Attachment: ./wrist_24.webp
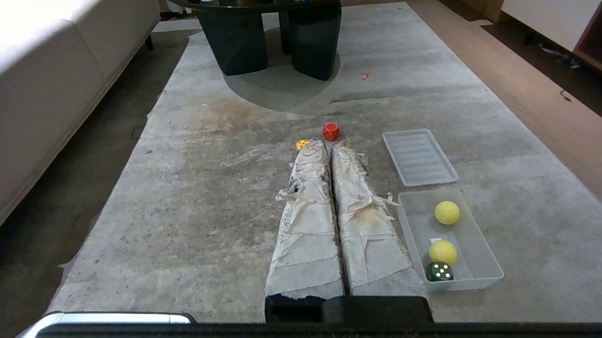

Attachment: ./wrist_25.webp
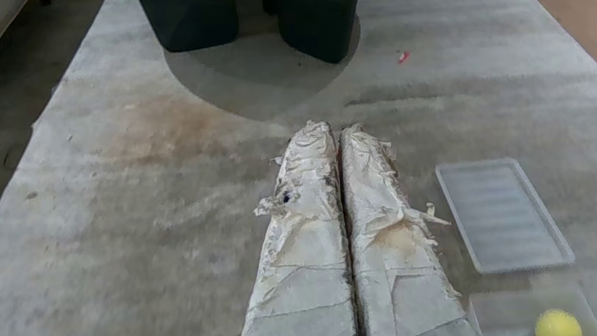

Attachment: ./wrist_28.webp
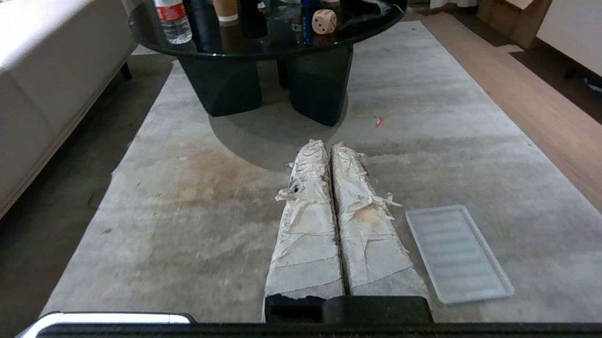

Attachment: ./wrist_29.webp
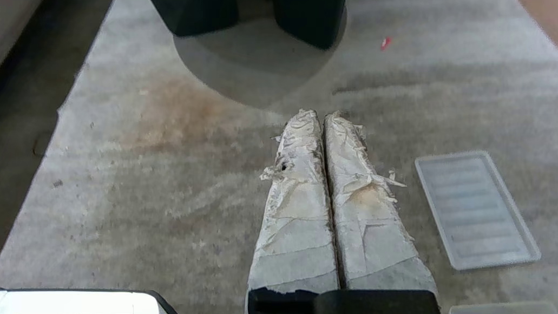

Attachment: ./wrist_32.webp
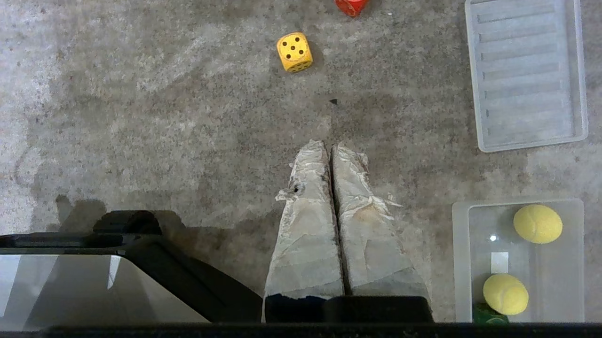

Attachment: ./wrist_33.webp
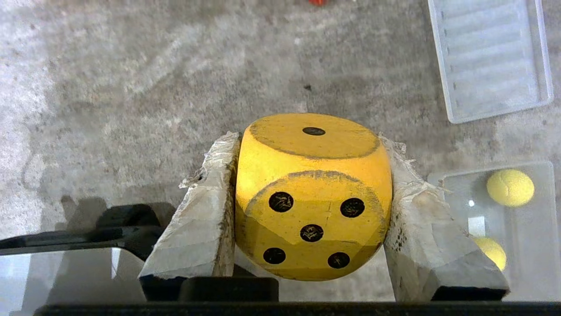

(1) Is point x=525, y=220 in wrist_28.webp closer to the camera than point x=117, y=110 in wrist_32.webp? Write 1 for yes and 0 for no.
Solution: 0
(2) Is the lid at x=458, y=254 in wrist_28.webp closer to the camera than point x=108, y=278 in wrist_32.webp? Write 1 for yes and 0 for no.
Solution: 0
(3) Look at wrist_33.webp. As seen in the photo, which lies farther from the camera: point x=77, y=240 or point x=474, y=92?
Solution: point x=474, y=92
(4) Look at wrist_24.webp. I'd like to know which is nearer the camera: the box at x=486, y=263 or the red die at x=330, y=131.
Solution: box
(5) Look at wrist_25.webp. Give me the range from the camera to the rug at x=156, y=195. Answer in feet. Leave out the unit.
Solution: 3.3
